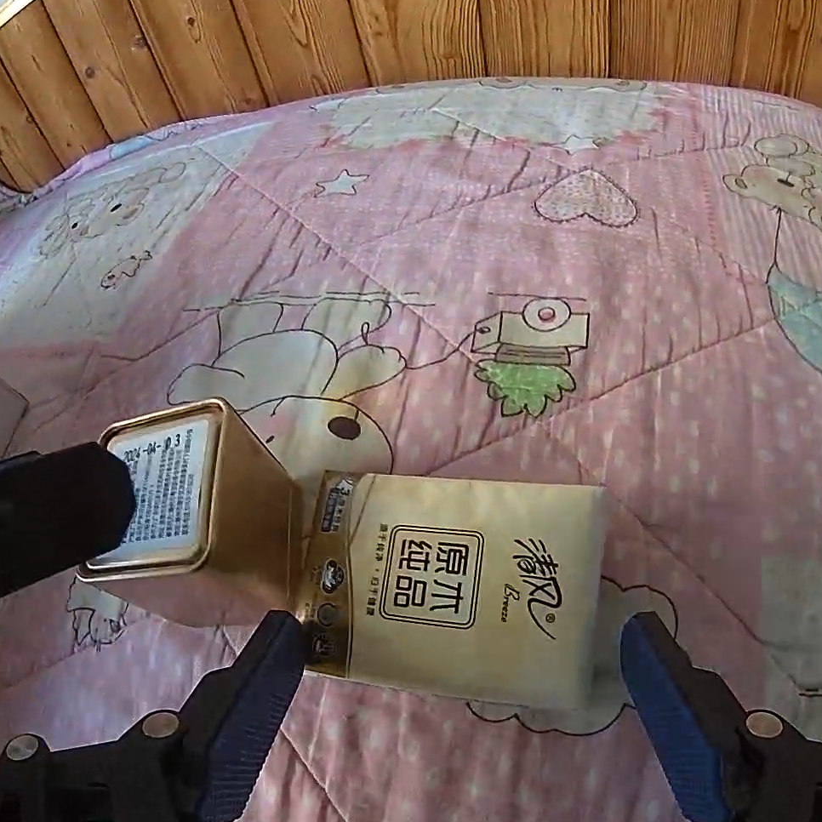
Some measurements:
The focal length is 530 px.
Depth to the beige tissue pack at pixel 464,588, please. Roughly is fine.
12 cm
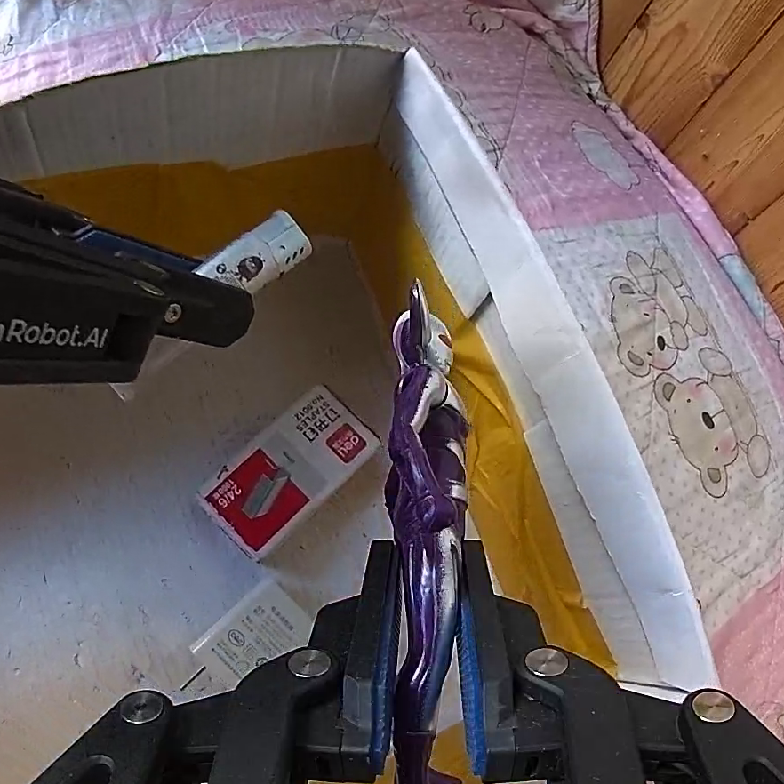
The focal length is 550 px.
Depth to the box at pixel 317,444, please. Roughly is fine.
21 cm
